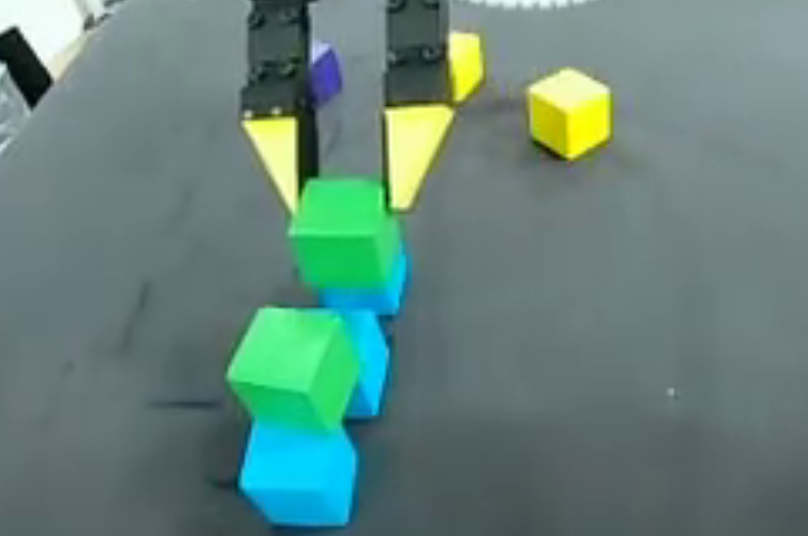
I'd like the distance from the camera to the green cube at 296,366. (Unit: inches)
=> 8 inches
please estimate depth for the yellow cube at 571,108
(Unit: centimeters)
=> 32 centimeters
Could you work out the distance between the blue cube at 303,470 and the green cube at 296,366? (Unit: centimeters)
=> 4 centimeters
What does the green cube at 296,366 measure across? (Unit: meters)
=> 0.04 meters
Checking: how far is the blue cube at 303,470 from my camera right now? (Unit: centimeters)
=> 22 centimeters
